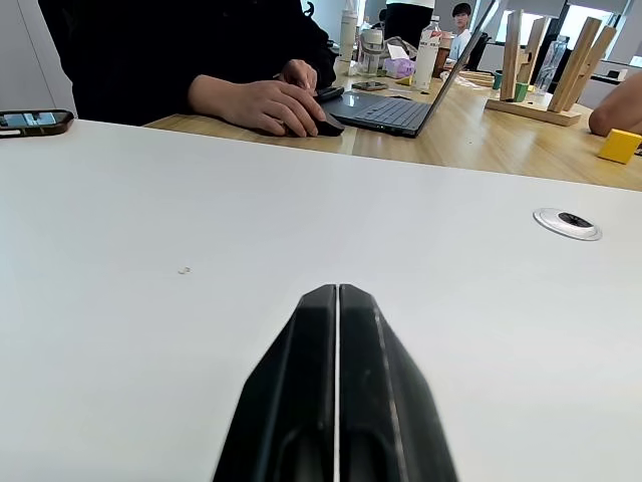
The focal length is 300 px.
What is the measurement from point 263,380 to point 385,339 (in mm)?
27

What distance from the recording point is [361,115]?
0.57 m

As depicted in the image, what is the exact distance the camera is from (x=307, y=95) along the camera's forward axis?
0.45 metres

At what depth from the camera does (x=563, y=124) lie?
2.285ft

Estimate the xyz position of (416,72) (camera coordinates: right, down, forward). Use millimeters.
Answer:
(279, -593, 962)

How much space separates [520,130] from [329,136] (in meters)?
0.42

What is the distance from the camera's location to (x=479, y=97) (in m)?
0.91

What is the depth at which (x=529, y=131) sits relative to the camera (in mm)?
615

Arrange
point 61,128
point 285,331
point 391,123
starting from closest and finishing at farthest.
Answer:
point 285,331 < point 61,128 < point 391,123

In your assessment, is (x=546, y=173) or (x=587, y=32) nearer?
(x=546, y=173)

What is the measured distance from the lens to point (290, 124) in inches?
17.25

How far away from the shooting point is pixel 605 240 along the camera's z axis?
268 mm

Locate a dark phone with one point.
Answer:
[35, 121]

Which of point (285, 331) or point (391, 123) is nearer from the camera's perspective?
point (285, 331)

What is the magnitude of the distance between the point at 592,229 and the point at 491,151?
9.94 inches

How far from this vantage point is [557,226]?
27.7 centimetres

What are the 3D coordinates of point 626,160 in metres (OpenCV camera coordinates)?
(0.499, -0.168, 0.502)
